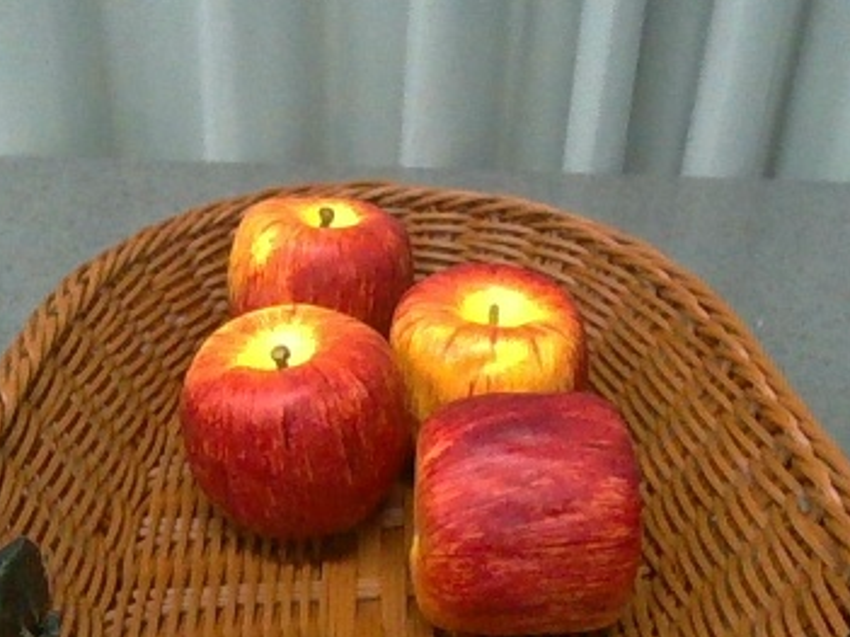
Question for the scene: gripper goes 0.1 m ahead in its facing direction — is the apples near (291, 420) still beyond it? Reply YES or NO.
YES

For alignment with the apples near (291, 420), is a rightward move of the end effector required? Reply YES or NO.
NO

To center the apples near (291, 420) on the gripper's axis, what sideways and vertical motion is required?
left by 0.024 m / down by 0.086 m

